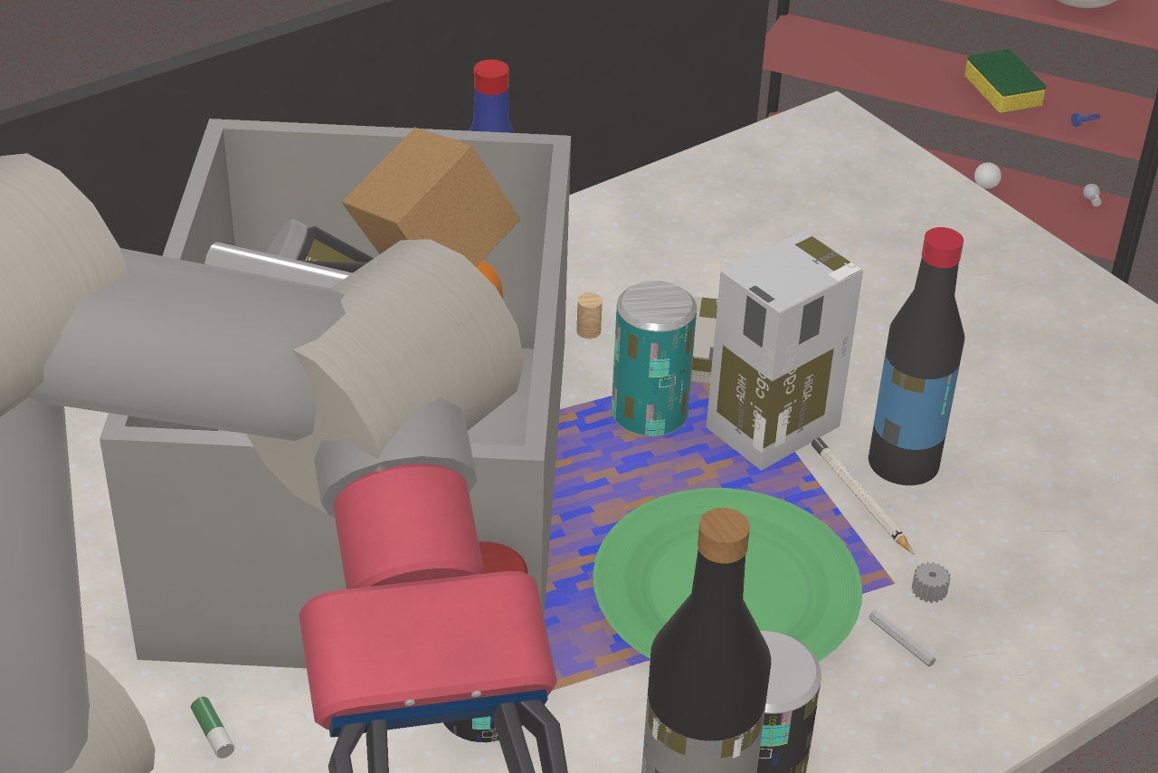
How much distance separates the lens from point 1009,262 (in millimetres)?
1891

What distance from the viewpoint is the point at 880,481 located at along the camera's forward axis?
1650mm

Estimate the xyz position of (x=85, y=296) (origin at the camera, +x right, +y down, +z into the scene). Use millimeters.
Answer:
(-240, -44, 964)

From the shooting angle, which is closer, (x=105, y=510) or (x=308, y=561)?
(x=308, y=561)

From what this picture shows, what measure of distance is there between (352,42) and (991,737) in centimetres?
88.0

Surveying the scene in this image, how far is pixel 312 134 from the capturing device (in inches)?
64.18

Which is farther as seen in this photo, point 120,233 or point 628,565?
point 120,233

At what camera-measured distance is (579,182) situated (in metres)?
2.16

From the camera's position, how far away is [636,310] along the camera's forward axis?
1.62 metres

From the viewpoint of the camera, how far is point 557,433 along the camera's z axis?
1677mm

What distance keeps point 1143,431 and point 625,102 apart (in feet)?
2.29

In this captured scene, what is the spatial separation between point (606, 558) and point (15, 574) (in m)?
0.59

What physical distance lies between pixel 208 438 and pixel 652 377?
43.4 cm

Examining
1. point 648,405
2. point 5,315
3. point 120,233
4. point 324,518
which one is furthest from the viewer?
point 120,233

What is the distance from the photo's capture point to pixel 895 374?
5.202ft

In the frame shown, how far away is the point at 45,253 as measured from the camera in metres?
0.95

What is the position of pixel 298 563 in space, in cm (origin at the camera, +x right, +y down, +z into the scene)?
(-19.9, 12.5, 140.4)
